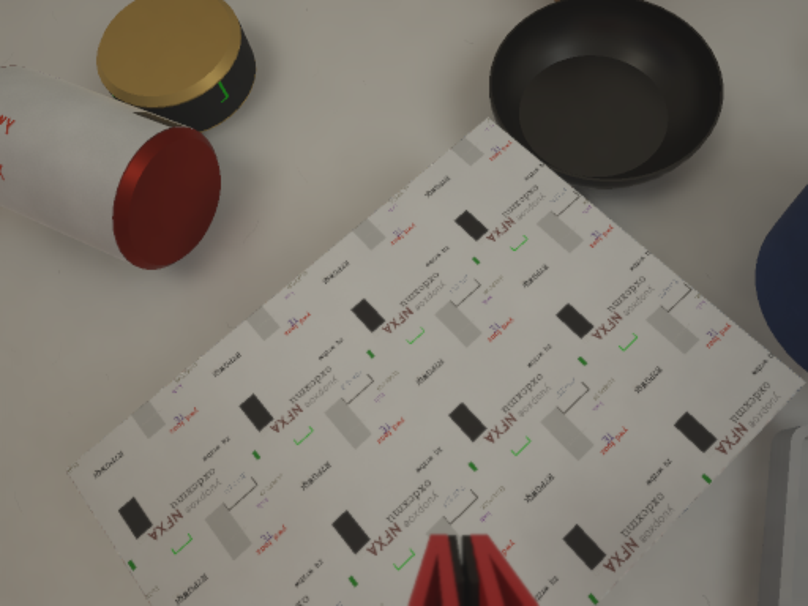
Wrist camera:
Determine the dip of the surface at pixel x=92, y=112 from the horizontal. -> About 25°.
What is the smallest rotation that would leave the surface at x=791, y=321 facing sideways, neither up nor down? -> About 6°.
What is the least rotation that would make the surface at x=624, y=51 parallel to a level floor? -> About 37°.
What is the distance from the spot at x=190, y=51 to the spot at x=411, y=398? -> About 24 cm.
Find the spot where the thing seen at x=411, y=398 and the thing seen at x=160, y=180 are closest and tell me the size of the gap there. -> About 7 cm.
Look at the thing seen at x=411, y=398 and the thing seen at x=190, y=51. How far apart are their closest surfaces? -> About 14 cm.
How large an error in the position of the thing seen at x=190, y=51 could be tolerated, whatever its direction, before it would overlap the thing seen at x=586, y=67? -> About 14 cm.
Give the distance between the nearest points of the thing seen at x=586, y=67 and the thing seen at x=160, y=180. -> About 15 cm.
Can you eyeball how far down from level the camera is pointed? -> About 70°.
